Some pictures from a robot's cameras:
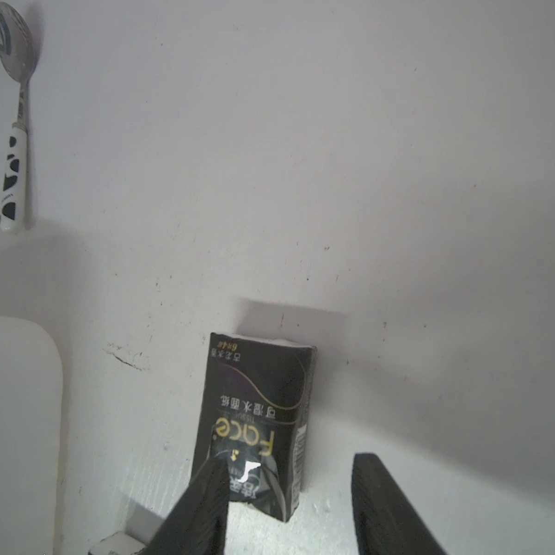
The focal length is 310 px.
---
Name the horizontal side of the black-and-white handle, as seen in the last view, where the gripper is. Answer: Right.
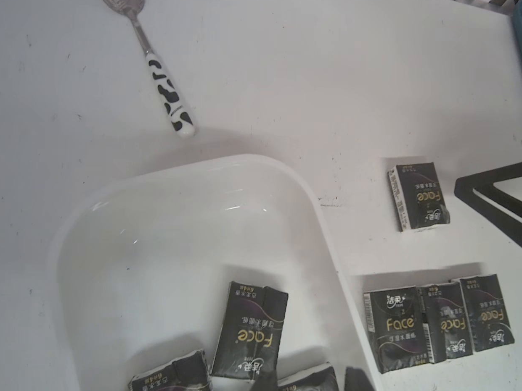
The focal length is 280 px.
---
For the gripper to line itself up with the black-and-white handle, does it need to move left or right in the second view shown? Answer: Left.
